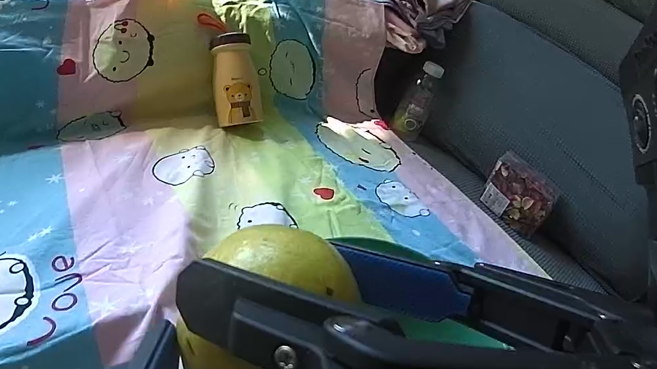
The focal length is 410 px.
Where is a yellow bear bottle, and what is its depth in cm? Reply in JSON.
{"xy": [234, 86], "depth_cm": 55.2}
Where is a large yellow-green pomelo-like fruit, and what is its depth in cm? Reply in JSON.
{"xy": [273, 257], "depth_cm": 10.6}
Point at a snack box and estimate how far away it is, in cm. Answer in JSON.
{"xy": [518, 195], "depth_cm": 59.1}
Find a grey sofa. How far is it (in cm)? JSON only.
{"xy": [504, 105], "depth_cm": 66.4}
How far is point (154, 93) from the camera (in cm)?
55.6
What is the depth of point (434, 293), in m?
0.12
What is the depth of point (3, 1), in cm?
41.7
